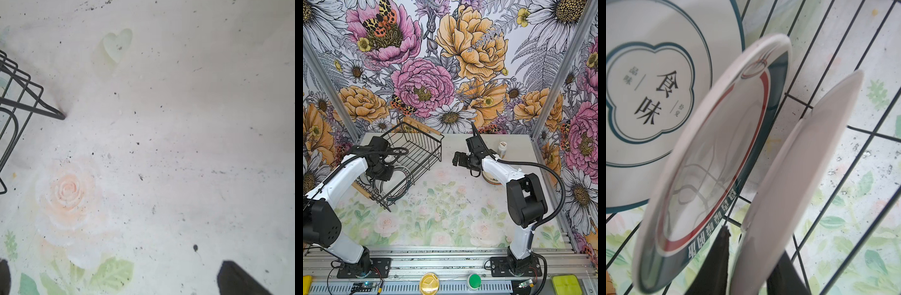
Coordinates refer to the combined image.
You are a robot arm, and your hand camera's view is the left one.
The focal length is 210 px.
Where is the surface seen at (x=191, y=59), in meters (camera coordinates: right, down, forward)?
(0.037, -0.073, 0.200)

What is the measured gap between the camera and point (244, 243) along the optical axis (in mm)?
178

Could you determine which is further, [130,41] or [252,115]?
[130,41]

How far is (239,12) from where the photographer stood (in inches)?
7.61

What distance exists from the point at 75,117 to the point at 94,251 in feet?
0.44

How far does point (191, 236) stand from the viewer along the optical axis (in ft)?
0.62

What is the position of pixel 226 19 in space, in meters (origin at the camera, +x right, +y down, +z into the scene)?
(0.064, -0.101, 0.195)

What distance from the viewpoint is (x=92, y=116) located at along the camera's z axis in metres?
0.22

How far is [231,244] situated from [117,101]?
6.11 inches

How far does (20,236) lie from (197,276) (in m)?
0.20

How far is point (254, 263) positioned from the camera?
176mm

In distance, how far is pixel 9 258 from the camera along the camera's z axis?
24.4 cm

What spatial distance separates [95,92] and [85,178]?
3.44 inches

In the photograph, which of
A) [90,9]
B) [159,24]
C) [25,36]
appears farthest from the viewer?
[25,36]

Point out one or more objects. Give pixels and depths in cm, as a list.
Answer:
- floral mat [145,147]: 20.4 cm

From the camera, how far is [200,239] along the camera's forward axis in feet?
0.61

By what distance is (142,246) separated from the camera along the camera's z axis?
19.8 cm

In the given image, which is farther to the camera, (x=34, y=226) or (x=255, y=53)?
(x=34, y=226)
